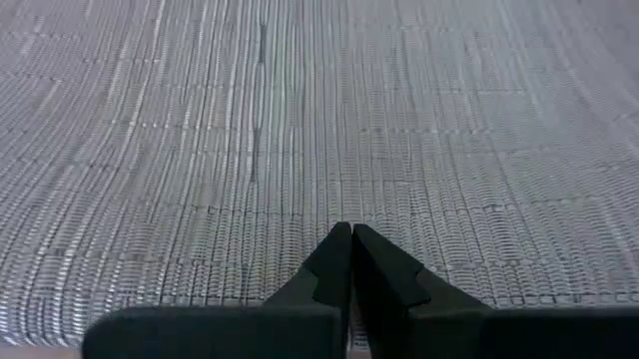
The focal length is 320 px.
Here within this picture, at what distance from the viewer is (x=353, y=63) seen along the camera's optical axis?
0.526 feet

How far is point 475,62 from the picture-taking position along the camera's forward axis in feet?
0.544

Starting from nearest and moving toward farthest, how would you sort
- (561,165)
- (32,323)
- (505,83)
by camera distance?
(32,323), (561,165), (505,83)

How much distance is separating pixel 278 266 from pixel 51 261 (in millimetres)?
71

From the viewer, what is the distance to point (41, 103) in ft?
0.455

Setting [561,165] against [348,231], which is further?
[561,165]

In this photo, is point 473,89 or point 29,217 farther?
point 473,89

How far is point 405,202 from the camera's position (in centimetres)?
12.1

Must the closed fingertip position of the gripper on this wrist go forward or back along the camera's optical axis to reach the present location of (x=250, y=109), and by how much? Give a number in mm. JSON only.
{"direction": "forward", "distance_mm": 32}

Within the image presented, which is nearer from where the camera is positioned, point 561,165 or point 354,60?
point 561,165

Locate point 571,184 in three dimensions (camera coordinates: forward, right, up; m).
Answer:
(0.128, 0.100, -0.001)

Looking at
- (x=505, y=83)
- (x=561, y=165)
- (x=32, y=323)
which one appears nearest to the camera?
(x=32, y=323)

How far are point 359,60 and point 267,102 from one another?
5.3 cm

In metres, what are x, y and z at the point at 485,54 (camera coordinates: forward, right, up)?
(0.170, 0.086, 0.068)

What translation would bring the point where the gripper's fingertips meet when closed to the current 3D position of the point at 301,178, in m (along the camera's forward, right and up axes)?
(0.016, -0.018, 0.021)

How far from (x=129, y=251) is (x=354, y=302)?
0.245ft

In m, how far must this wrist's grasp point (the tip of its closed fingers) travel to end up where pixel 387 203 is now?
0.021

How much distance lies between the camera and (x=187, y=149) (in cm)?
13.0

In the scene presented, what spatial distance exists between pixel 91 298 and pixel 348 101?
120mm

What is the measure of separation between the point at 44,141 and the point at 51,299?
0.069 m

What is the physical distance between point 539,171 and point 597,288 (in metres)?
0.048

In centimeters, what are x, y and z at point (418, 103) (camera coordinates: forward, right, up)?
(14.9, 4.5, 3.7)

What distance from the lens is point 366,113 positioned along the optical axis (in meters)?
0.145

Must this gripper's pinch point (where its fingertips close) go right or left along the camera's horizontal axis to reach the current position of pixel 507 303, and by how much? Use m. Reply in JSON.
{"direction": "right", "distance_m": 0.049}

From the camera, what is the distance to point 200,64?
0.154 m

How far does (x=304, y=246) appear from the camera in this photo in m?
0.110

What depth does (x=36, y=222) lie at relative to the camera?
0.108 meters
